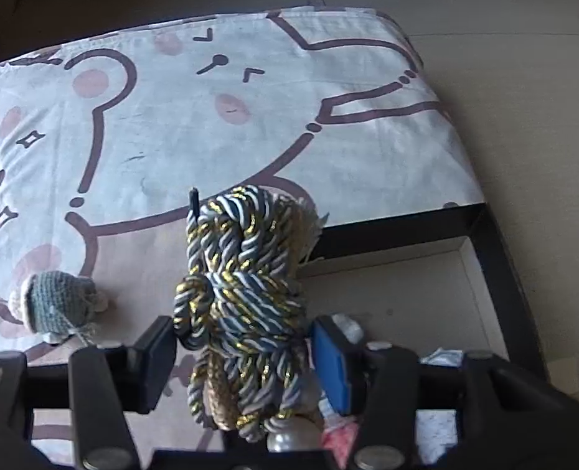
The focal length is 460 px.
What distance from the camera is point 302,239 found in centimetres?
14.4

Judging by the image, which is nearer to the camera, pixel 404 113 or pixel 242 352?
pixel 242 352

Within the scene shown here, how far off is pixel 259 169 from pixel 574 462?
0.370 m

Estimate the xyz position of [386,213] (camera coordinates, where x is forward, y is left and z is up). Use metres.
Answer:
(0.380, -0.081, 0.017)

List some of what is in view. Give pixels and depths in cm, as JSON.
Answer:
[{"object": "black box", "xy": [506, 279], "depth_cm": 28.7}]

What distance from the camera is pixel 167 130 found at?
0.431m

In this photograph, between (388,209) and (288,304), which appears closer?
(288,304)

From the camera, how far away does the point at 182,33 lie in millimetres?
496

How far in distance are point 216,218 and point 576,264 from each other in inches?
22.76

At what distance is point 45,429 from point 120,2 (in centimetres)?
87.5

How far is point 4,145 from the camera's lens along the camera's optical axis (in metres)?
0.433

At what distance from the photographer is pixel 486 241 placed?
1.016ft

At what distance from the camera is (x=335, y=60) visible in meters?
0.477

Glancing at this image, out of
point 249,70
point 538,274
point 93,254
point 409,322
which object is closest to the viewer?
point 409,322

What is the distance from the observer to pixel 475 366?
8.4 cm

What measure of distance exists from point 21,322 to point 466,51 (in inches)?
31.19

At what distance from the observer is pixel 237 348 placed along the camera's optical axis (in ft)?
0.417

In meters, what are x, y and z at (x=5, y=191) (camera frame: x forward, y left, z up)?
(0.401, 0.284, 0.041)
